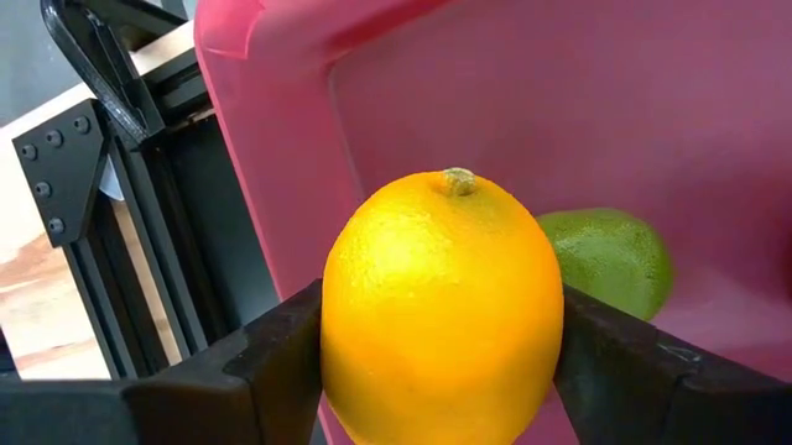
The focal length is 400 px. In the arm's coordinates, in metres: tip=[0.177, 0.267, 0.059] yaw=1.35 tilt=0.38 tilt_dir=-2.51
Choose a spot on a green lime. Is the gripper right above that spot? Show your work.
Green lime: at (611, 257)
Spot straight below the gripper: (436, 296)
Gap right in the image ~ 0.048 m
Gap up in the image ~ 0.009 m
Image right, in the arm's axes = (cos(yaw), sin(yaw)) = (cos(1.35), sin(1.35)) = (0.219, 0.976)
Image up, in the arm's axes = (-sin(yaw), cos(yaw)) = (-0.976, 0.219)
Move = gap right * image right + gap up * image up = 0.048 * (0.219, 0.976) + 0.009 * (-0.976, 0.219) = (0.002, 0.049) m
Target = tip + move = (0.177, 0.267) + (0.002, 0.049) = (0.179, 0.316) m
Length of the move = sqrt(0.002**2 + 0.049**2) = 0.049 m
Lined up (within 0.02 m)? 0.049 >= 0.02, so no
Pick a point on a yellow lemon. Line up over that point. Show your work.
Yellow lemon: at (444, 309)
Spot straight below the gripper: (436, 296)
Gap right in the image ~ 0.008 m
Gap up in the image ~ 0.008 m (measured in the arm's xy plane; from this camera angle, the point appears below the landing spot)
Image right, in the arm's axes = (cos(yaw), sin(yaw)) = (cos(1.35), sin(1.35)) = (0.219, 0.976)
Image up, in the arm's axes = (-sin(yaw), cos(yaw)) = (-0.976, 0.219)
Move = gap right * image right + gap up * image up = 0.008 * (0.219, 0.976) + 0.008 * (-0.976, 0.219) = (-0.006, 0.010) m
Target = tip + move = (0.177, 0.267) + (-0.006, 0.010) = (0.171, 0.277) m
Length of the move = sqrt((-0.006)**2 + 0.010**2) = 0.012 m
Already lined up (within 0.02 m)? 0.012 < 0.02, so yes
